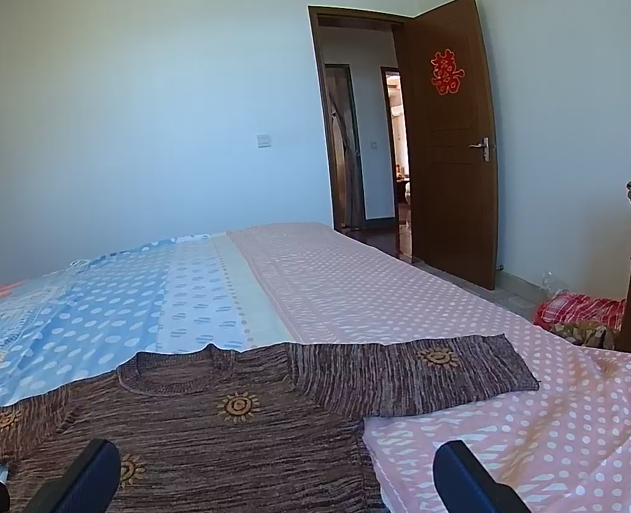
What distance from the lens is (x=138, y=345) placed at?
585 millimetres

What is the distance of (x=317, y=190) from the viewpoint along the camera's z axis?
2.644 metres

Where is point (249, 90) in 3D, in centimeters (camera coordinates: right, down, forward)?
(-40.9, -114.0, 236.1)

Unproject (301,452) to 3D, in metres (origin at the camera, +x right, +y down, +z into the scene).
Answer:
(-0.011, 0.186, 0.326)

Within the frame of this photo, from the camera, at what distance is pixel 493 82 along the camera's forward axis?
2103mm

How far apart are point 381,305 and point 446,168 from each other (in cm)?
225.1

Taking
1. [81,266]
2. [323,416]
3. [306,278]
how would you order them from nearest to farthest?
[323,416], [306,278], [81,266]

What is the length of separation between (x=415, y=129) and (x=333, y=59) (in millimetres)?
1806

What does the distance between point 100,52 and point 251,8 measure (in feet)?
3.468

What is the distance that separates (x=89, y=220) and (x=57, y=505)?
2.557 metres

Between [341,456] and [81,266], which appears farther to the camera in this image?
[81,266]

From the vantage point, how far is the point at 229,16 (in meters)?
2.196

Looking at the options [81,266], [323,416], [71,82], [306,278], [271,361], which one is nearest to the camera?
[323,416]

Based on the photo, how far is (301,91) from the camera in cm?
247.1

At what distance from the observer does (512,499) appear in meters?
0.070

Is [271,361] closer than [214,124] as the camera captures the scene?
Yes

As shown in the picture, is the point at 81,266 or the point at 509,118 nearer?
the point at 81,266

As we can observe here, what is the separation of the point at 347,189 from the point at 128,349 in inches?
156.84

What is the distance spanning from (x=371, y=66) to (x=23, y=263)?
4.132 metres

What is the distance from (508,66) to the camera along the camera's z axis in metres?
1.938

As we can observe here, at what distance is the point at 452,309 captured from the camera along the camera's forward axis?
0.640 meters

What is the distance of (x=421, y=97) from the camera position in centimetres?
268.4

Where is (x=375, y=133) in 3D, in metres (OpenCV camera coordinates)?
(0.737, -1.516, 4.395)
